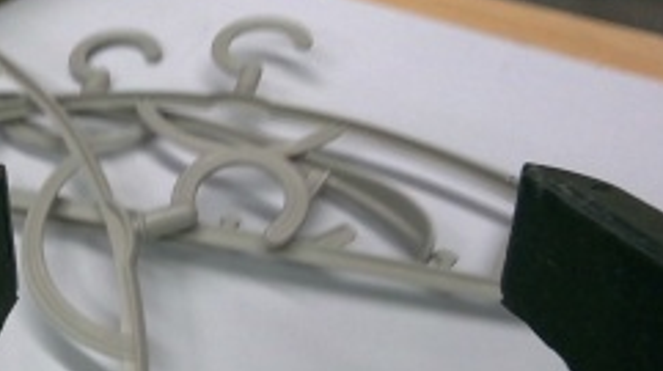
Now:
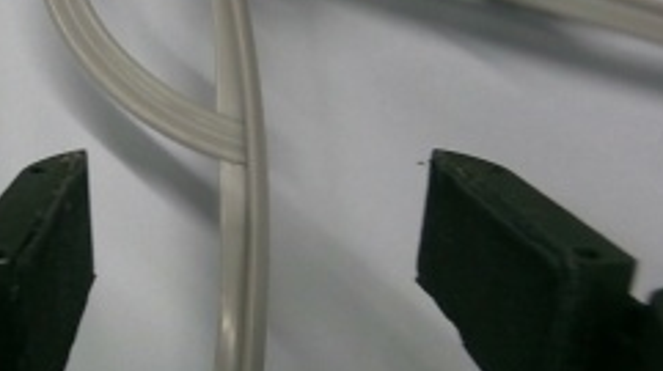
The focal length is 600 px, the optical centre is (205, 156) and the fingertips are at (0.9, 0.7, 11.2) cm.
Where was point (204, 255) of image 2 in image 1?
out of view
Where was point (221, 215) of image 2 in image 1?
out of view
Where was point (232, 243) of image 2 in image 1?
out of view
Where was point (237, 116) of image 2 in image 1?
[130, 333]
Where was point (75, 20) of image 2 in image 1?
[43, 290]
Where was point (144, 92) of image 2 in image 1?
[82, 327]
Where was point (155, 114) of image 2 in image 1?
[87, 337]
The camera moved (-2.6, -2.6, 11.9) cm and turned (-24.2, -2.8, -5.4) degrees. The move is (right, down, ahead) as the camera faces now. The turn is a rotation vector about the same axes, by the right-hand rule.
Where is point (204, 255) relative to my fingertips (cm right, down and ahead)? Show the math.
Match in image 1: out of view, so can't triangulate
Estimated depth ≈ 14.0 cm
Right of the camera = (x − centre x) × depth ÷ focal length = (204 − 205) × 14.0 ÷ 600 = 0.0 cm
Down from the camera = (y − centre y) × depth ÷ focal length = (255 − 156) × 14.0 ÷ 600 = 2.3 cm
From the fingertips = (right, down, depth) − fingertips = (0.0, 2.3, 14.0) − (0.9, 0.7, 11.2) = (-0.9, 1.6, 2.8) cm
Between the fingers? no
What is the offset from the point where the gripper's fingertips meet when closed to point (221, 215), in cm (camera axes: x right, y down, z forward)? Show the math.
Match in image 1: out of view, so can't triangulate
Estimated depth ≈ 13.3 cm
Right of the camera = (x − centre x) × depth ÷ focal length = (221 − 205) × 13.3 ÷ 600 = 0.4 cm
Down from the camera = (y − centre y) × depth ÷ focal length = (215 − 156) × 13.3 ÷ 600 = 1.3 cm
From the fingertips = (right, down, depth) − fingertips = (0.4, 1.3, 13.3) − (0.9, 0.7, 11.2) = (-0.5, 0.6, 2.1) cm
Between the fingers? no
